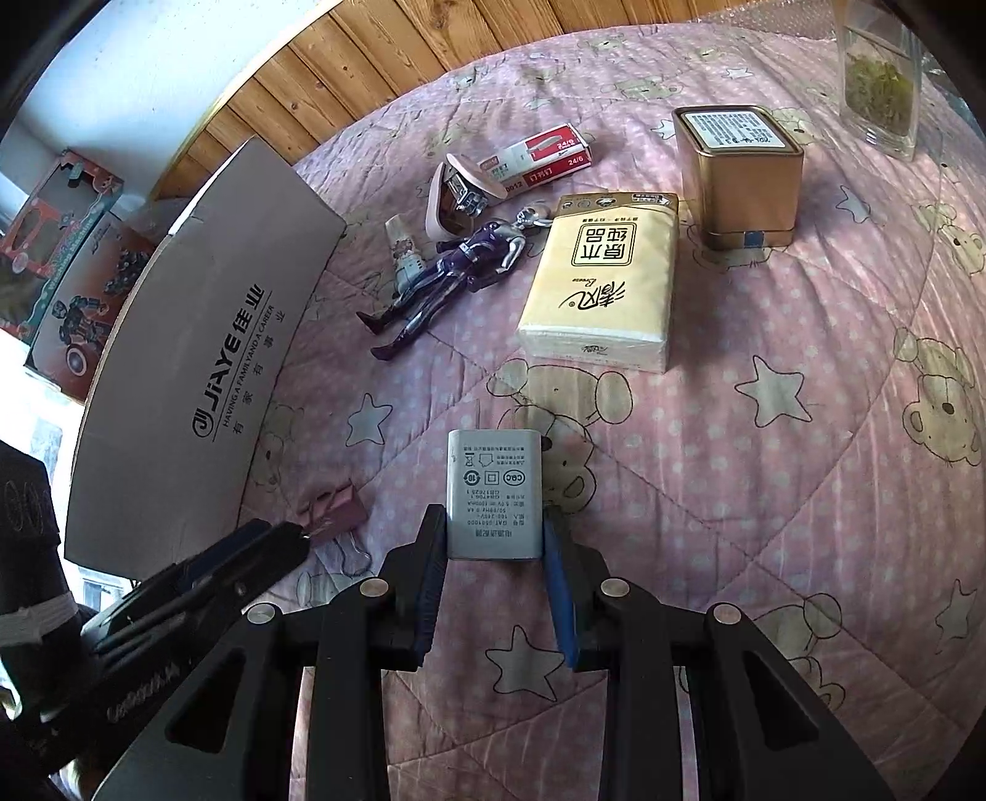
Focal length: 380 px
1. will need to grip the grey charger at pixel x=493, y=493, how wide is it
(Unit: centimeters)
2.9 centimeters
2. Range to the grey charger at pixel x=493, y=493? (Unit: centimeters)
11.4 centimeters
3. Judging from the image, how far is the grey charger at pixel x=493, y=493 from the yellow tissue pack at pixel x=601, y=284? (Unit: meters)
0.077 meters
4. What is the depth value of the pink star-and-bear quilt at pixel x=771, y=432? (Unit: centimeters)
10.1 centimeters
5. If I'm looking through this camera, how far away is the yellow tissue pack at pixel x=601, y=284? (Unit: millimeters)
119 millimeters
